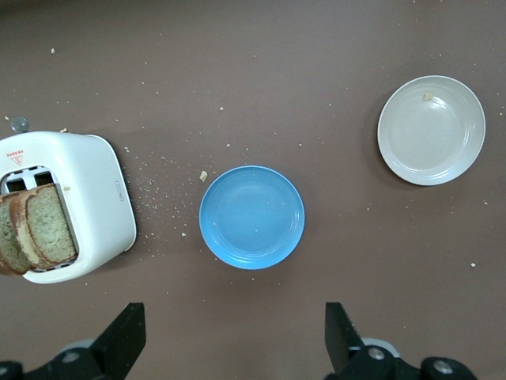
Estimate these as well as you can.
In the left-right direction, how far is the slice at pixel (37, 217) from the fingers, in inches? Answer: left 10.7 inches
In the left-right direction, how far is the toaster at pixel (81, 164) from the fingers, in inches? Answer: left 9.9 inches
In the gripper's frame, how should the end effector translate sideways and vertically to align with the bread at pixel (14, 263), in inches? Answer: left 11.9 inches, then down 1.9 inches
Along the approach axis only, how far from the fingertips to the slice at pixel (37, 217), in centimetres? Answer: about 23.1 centimetres
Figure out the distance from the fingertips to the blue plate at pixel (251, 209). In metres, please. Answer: about 0.426 metres
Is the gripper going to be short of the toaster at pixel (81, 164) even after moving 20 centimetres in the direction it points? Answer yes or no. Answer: yes
